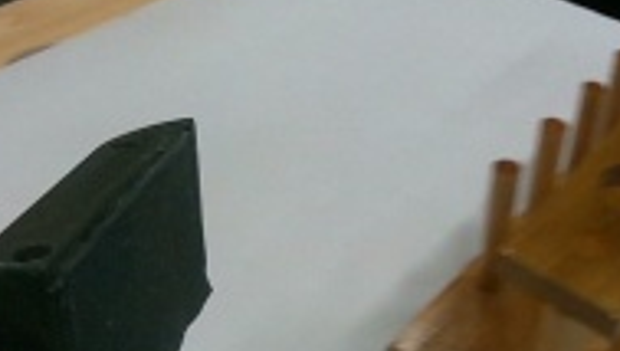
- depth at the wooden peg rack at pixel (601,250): 18 cm
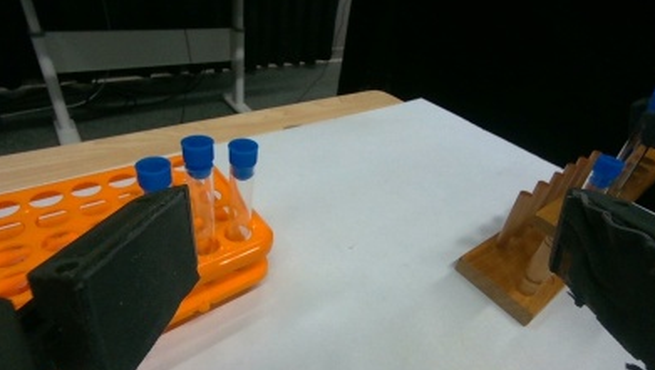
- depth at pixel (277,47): 239 cm
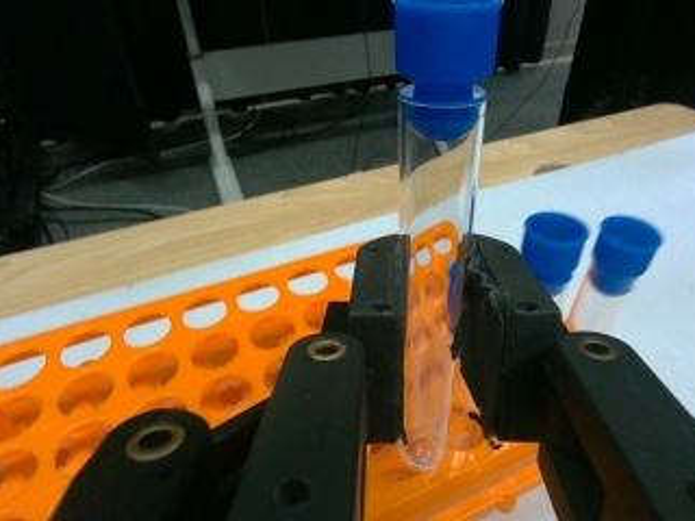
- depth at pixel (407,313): 8 cm
